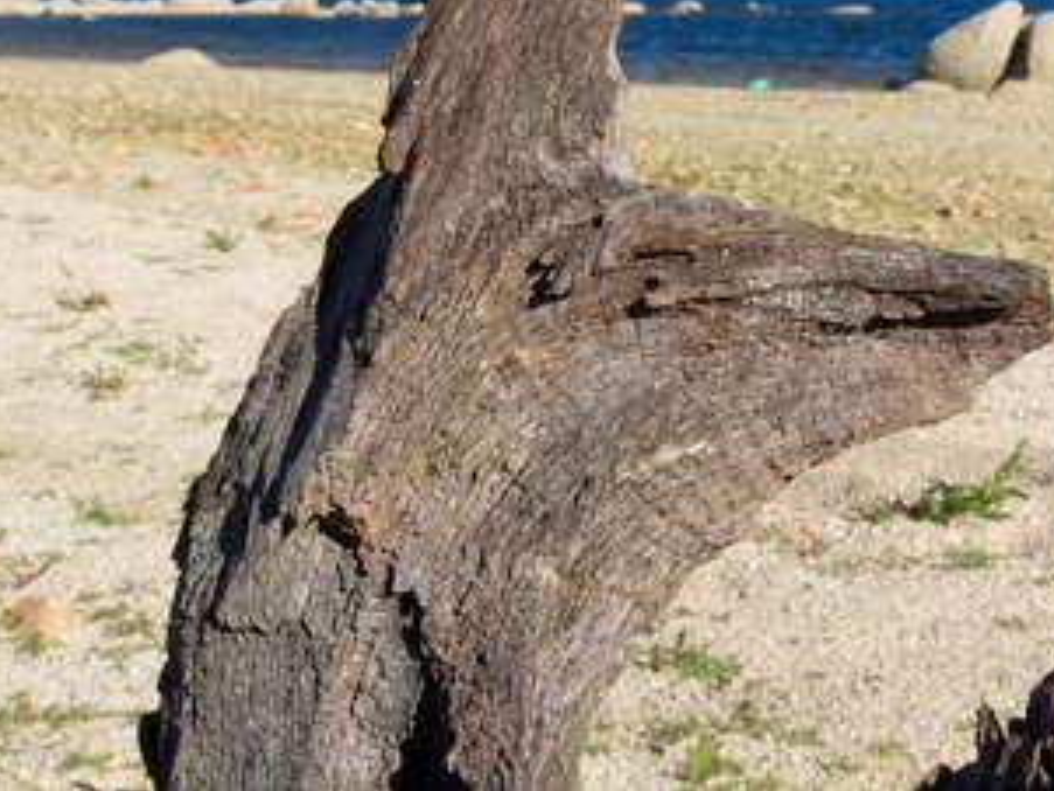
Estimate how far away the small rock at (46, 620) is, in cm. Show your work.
Endpoints: (6, 609), (78, 627)
Real size ≈ 24.2 cm
Size in the image = √((78 - 6)² + (627 - 609)²) = 74 px
Focal length ≈ 1450 px
Distance from the camera = focal length × real size / size in the image = 1450 × 24.2 / 74 = 474.2 cm
